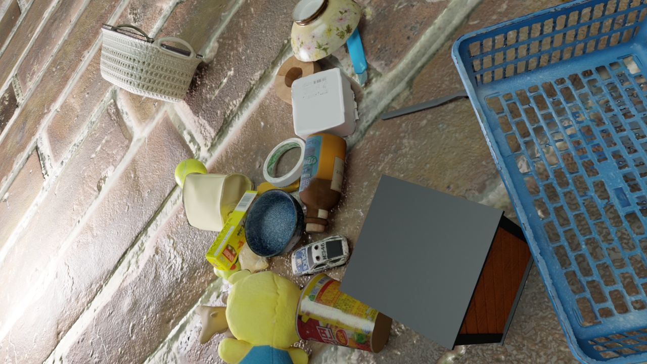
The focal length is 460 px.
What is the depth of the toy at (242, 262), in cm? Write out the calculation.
Edges: (213, 270), (267, 259)
Physical span across the line of sight ≈ 9.9 cm
Span in the image = √((267 − 213)² + (270 − 259)²) = 55 px
Distance = focal length × physical span ÷ span in the image = 460 × 9.9 ÷ 55 = 82.8 cm
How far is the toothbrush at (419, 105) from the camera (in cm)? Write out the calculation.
Edges: (381, 118), (466, 93)
Physical span across the line of sight ≈ 13.5 cm
Span in the image = √((466 − 381)² + (118 − 93)²) = 89 px
Distance = focal length × physical span ÷ span in the image = 460 × 13.5 ÷ 89 = 69.8 cm
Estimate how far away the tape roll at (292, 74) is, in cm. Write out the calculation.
Edges: (316, 62), (282, 100)
Physical span across the line of sight ≈ 9.6 cm
Span in the image = √((316 − 282)² + (100 − 62)²) = 51 px
Distance = focal length × physical span ÷ span in the image = 460 × 9.6 ÷ 51 = 86.6 cm
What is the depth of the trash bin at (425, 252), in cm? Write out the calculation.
Edges: (358, 235), (520, 296)
Physical span across the line of sight ≈ 20.2 cm
Span in the image = √((520 − 358)² + (296 − 235)²) = 173 px
Distance = focal length × physical span ÷ span in the image = 460 × 20.2 ÷ 173 = 53.7 cm
